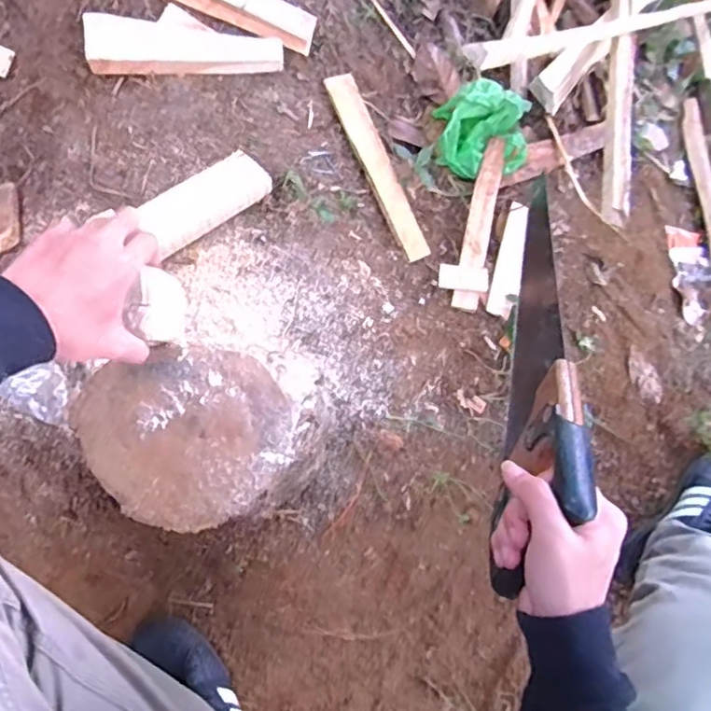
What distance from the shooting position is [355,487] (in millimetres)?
720

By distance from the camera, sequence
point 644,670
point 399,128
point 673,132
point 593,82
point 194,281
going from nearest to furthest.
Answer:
1. point 644,670
2. point 194,281
3. point 399,128
4. point 593,82
5. point 673,132

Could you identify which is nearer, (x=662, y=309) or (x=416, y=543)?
(x=416, y=543)

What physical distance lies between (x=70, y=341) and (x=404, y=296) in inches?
20.34

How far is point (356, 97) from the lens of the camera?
86.8 cm

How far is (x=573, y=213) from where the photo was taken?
3.296 ft

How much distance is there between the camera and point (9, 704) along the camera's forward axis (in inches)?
14.79

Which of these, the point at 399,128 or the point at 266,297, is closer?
the point at 266,297

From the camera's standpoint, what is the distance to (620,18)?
1066mm

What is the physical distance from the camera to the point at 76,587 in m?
0.648

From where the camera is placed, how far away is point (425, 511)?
2.499 ft

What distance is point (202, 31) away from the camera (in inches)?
30.97

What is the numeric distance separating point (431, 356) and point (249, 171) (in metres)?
0.344

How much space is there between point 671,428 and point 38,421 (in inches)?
35.93

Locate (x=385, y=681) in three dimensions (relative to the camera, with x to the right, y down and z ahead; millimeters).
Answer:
(37, 393, 708)

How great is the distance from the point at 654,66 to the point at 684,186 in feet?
0.877

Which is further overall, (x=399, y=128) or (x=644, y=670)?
(x=399, y=128)

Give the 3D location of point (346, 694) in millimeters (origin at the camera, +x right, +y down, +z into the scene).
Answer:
(-10, 401, 694)

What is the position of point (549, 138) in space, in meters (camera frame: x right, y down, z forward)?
(0.340, -0.381, 1.030)

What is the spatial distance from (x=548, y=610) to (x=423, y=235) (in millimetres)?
624

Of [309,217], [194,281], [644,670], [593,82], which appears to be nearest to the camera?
[644,670]

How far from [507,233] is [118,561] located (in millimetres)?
741

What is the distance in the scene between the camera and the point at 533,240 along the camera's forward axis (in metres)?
0.657
